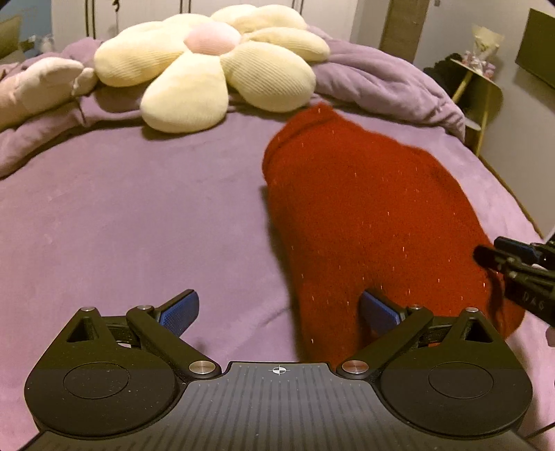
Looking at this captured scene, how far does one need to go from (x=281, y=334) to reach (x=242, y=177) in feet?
0.691

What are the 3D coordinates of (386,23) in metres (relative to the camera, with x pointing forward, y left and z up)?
(2.550, -1.508, 2.865)

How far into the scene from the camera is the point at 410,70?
1.694 feet

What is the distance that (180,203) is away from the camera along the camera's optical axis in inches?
11.74

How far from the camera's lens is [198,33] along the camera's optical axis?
0.448 metres

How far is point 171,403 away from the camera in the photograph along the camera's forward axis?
46 millimetres

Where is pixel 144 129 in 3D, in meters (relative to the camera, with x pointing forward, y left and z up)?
(0.421, 0.254, 0.189)

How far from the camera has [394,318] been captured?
9.9 cm

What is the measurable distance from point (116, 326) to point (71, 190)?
34.3 cm

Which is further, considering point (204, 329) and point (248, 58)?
point (248, 58)

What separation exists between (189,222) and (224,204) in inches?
1.89

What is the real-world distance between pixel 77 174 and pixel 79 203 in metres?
0.081

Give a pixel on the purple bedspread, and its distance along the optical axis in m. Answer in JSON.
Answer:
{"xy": [121, 215], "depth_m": 0.278}

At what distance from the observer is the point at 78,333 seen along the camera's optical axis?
7.0cm

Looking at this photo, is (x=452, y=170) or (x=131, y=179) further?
(x=452, y=170)

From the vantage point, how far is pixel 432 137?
51.0cm

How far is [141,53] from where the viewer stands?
0.364m

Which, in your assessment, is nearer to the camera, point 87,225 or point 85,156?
point 87,225
